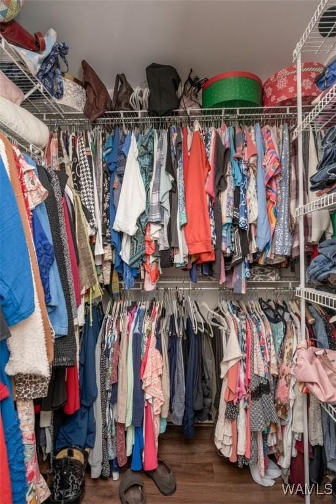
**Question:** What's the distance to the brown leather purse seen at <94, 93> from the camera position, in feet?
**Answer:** 6.0 feet

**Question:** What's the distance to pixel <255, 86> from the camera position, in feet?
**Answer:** 5.9 feet

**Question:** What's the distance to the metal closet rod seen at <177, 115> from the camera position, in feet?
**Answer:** 6.3 feet

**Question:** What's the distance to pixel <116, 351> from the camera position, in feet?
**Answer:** 5.8 feet

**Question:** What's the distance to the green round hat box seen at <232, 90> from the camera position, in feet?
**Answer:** 5.8 feet

